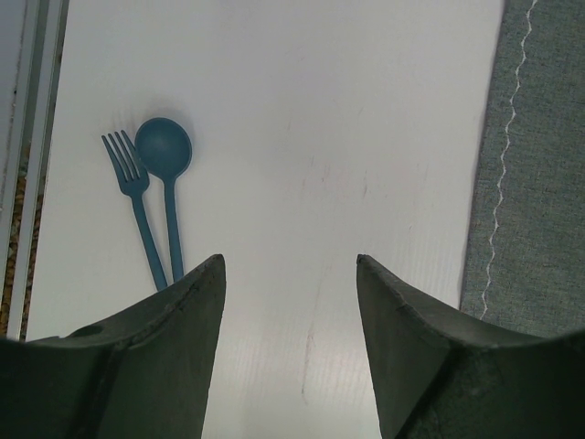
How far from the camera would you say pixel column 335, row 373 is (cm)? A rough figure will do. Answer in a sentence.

That's 29 centimeters.

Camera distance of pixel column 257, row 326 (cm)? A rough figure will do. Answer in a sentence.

That's 29 centimeters.

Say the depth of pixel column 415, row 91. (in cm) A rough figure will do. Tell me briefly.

Approximately 28 centimeters.

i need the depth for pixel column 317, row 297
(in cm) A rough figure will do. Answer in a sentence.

It's 29 centimeters away.

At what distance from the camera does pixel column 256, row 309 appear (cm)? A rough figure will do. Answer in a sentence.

The camera is 29 centimeters from pixel column 256, row 309.

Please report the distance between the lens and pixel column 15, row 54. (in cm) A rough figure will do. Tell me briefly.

Approximately 32 centimeters.

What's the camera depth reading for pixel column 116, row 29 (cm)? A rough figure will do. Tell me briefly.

Close to 28 centimeters.

